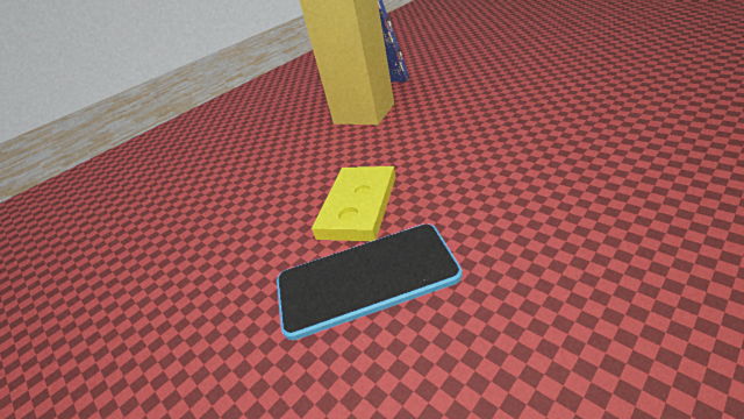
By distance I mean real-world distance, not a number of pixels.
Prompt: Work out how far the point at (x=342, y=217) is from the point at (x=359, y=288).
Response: 9.0 cm.

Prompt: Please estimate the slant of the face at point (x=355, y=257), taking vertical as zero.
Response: 90 degrees.

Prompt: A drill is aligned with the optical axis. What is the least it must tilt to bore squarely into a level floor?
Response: 52 degrees.

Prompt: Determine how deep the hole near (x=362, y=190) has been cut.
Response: 0.3 cm.

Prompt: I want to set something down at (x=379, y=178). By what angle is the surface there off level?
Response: 0 degrees.

